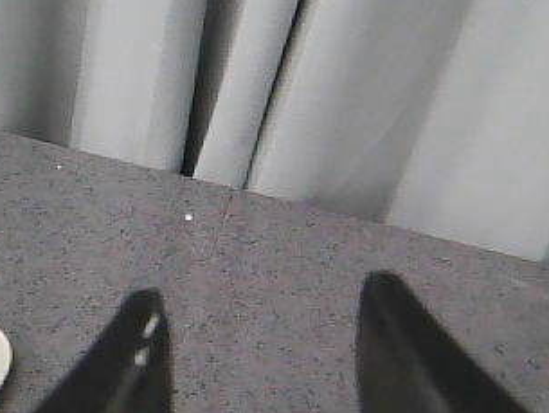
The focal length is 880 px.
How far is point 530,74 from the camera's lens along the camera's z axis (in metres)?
0.63

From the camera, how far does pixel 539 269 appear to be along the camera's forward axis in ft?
2.23

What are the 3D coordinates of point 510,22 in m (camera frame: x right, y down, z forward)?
(0.166, -0.129, 0.619)

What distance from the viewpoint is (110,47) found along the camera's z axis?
647 mm

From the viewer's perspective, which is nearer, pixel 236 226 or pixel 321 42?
pixel 321 42

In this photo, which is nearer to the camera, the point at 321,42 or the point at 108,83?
the point at 321,42

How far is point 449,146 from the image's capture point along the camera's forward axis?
0.69 meters

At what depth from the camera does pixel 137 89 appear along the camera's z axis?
2.147ft

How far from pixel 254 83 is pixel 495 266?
225 mm

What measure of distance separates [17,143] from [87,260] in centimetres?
14.4

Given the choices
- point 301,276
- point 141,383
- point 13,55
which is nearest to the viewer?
point 141,383

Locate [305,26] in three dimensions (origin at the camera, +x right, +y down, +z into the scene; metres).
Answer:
(0.022, -0.125, 0.609)

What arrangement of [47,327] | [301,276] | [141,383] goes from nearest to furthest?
[141,383] → [47,327] → [301,276]

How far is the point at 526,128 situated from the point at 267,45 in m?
0.20

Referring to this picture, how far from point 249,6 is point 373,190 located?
198 mm

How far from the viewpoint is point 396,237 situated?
67.8 centimetres

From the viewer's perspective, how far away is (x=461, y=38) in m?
0.64

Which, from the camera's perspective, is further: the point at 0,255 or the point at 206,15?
the point at 206,15

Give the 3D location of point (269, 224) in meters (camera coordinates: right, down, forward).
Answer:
(-0.004, 0.013, 0.660)

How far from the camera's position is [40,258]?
58.3 centimetres

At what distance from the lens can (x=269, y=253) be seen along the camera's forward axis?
634 millimetres

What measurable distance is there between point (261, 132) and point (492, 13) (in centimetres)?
19.0

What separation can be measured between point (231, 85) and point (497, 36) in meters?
0.19
